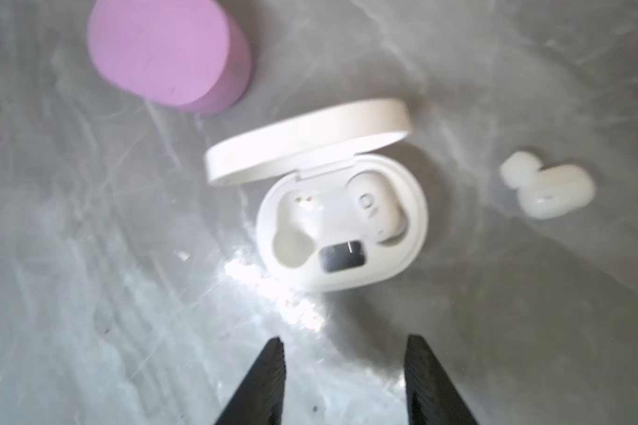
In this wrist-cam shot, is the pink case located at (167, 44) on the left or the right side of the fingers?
left
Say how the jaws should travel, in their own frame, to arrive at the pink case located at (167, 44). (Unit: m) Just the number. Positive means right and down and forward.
-0.058, -0.076, 0.057
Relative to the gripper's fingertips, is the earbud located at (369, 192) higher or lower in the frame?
Higher.
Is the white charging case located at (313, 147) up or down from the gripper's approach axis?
up
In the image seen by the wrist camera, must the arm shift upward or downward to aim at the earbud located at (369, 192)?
up
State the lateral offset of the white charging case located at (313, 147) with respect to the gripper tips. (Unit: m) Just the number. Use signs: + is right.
-0.005
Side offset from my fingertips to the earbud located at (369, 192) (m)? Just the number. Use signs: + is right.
0.011
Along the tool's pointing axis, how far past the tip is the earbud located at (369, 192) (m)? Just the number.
0.028
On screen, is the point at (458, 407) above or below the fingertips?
Below.
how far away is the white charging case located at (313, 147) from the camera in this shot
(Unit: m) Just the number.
0.074
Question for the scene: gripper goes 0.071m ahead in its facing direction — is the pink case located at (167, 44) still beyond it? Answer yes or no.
No.
